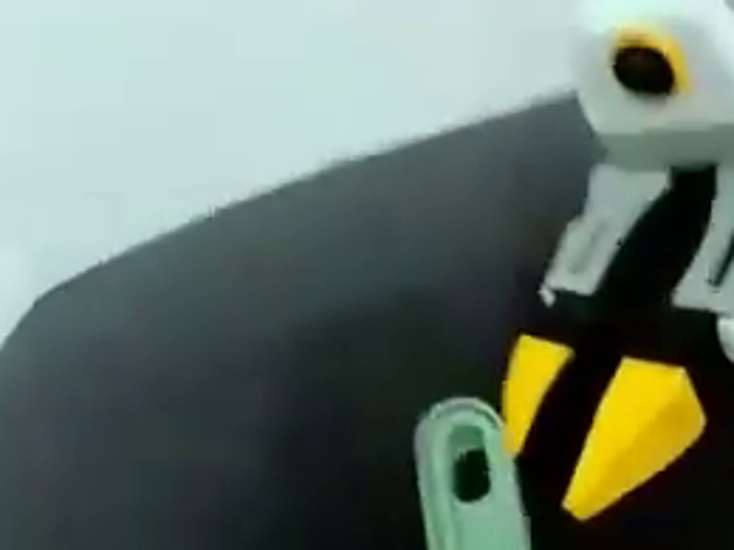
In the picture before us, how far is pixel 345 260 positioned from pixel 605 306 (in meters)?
0.222

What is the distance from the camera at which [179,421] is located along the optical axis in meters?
0.322

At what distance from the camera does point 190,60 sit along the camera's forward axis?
49.4 centimetres

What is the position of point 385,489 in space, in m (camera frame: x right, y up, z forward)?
(0.006, -0.085, 0.228)

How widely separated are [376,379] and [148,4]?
394mm

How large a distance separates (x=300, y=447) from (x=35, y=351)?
14.59 inches

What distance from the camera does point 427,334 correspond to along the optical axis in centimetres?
29.4

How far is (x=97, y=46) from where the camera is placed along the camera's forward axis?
0.487 meters

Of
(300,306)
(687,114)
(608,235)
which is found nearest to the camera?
(687,114)

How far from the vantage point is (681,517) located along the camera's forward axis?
16.4 centimetres

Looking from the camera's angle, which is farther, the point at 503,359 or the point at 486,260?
the point at 486,260

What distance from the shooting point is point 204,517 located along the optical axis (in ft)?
0.837

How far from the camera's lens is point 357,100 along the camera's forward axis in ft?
1.656

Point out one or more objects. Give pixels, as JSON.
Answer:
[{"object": "green broom handle", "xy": [461, 461]}]

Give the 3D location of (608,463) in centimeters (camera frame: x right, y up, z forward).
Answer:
(6.2, -4.9, 14.1)

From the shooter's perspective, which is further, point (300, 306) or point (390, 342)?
point (300, 306)

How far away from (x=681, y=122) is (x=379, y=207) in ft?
0.895

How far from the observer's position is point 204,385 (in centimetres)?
34.0
